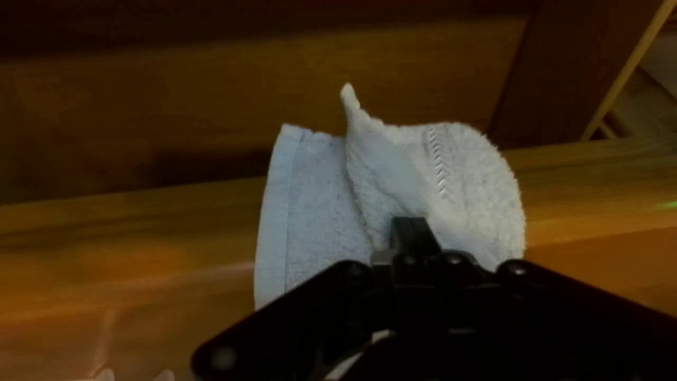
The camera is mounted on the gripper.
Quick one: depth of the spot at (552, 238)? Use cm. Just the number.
19.1
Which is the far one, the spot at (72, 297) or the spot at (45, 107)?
spot at (45, 107)
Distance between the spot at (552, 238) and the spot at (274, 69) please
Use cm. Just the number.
27.9
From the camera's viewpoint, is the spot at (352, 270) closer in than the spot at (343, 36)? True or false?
True
